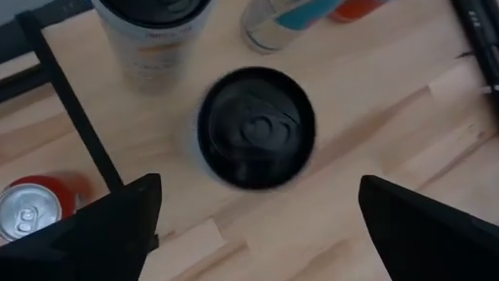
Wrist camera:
1. Confirm or deny: the black-topped can @ (253, 127) is wider than 0.04 metres. Return a boolean.
true
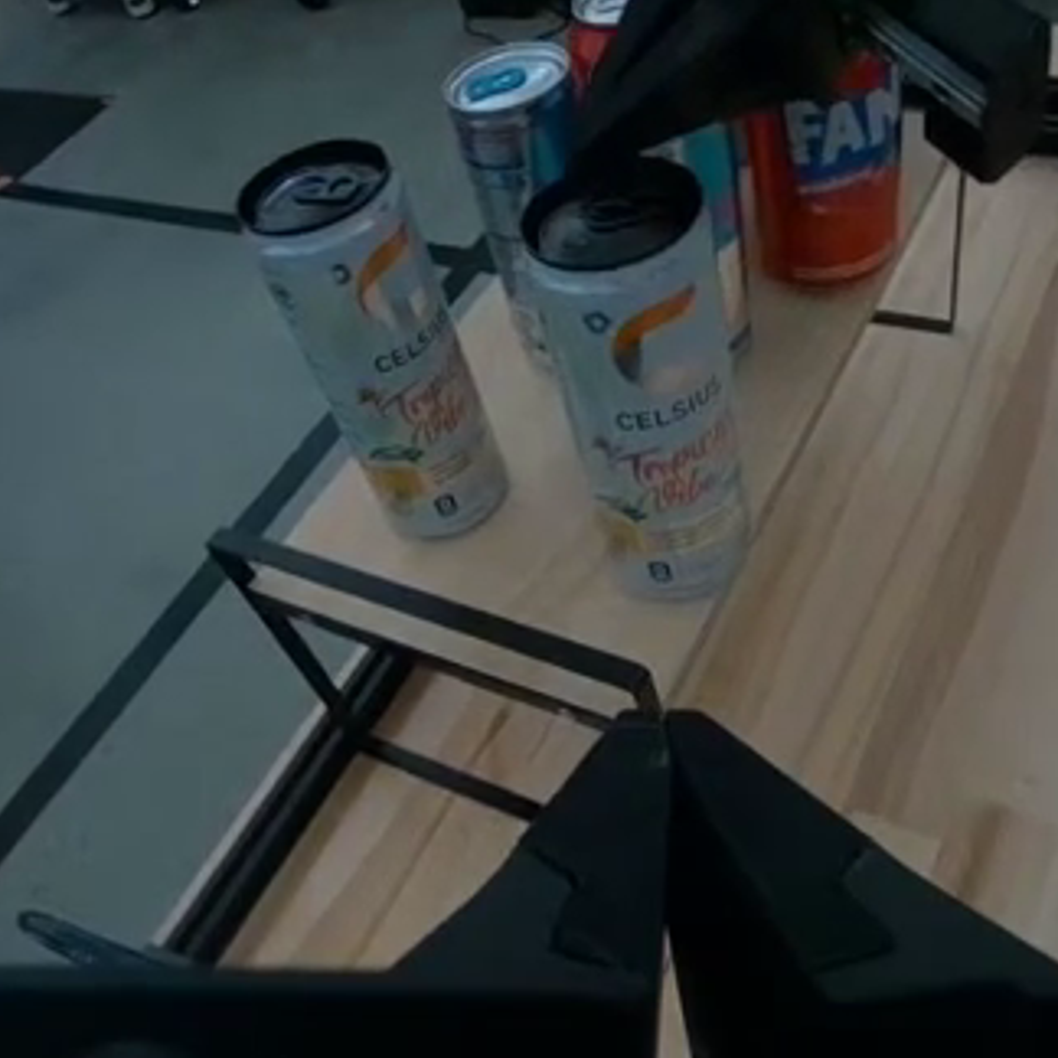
2. Confirm or deny: the white canned beverage @ (321, 200) is wider than 0.1 metres. Return a boolean.
false
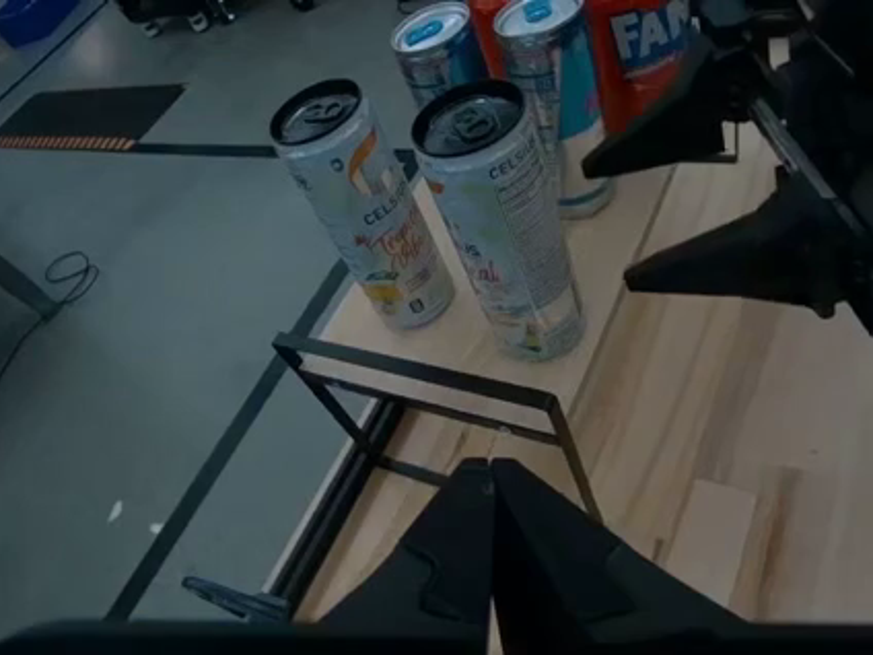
3. Confirm or deny: the silver can @ (484, 165) is wider than 0.04 metres. Return a boolean.
true
